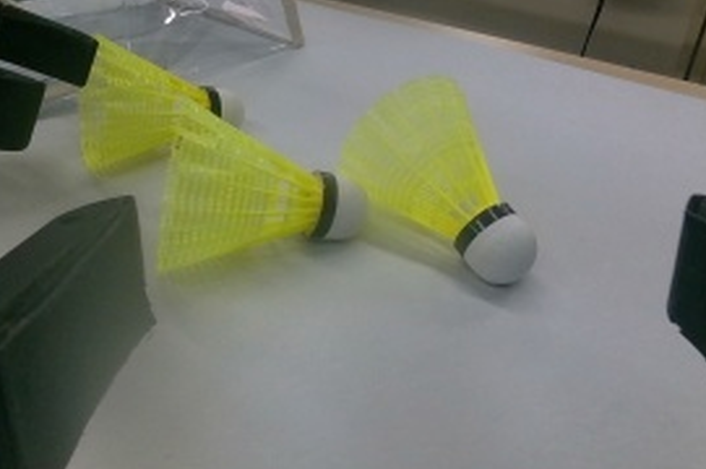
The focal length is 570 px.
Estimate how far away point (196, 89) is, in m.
0.286
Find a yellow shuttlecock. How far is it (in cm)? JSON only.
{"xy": [412, 152], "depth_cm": 22.4}
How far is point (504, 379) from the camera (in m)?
0.174
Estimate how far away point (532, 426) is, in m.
0.159
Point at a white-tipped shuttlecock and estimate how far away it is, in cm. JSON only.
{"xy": [248, 199], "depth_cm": 20.1}
